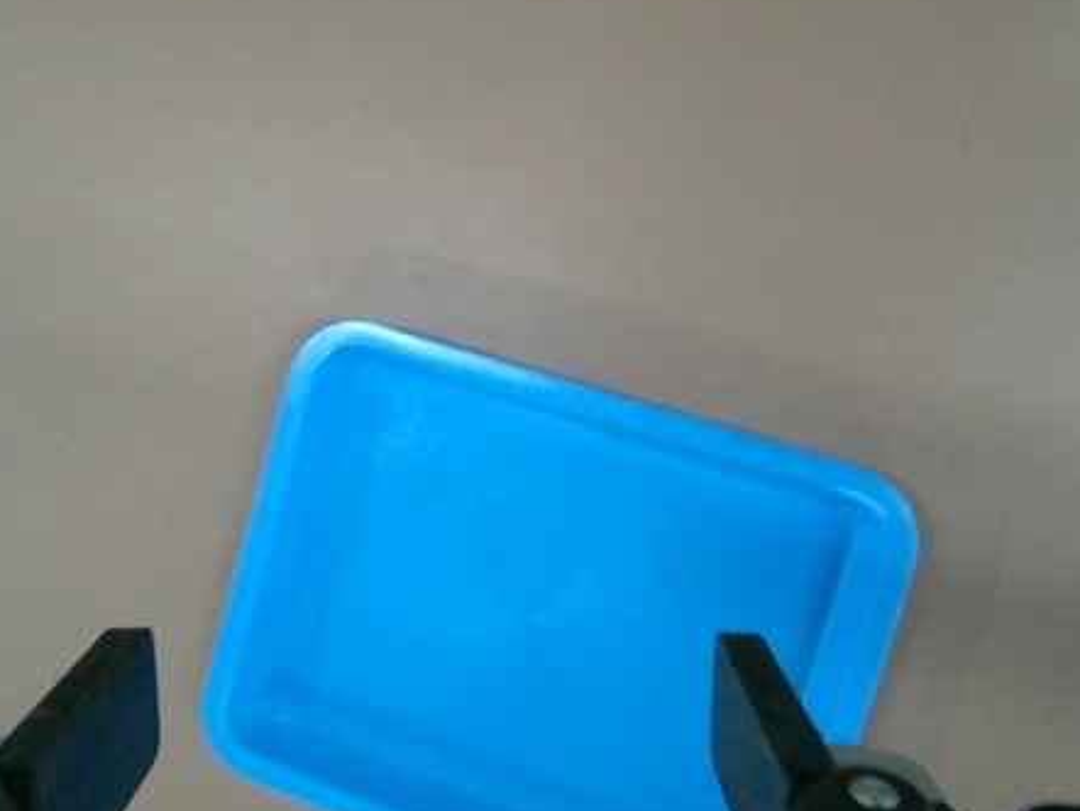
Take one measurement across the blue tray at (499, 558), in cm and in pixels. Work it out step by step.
True span ~ 33.3 cm
Opposite edges: (245, 546), (860, 729)
Span in the image = sqrt((860 - 245)**2 + (729 - 546)**2) = 642 px
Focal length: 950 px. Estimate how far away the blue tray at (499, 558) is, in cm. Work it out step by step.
Depth = focal length * true span / span in the image = 950 * 33.3 / 642 = 49.3 cm
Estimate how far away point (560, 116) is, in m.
0.521
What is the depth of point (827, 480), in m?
0.461
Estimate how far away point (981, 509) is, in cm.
47.8
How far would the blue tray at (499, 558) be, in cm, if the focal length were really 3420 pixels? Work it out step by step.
Depth = focal length * true span / span in the image = 3420 * 33.3 / 642 = 177.4 cm
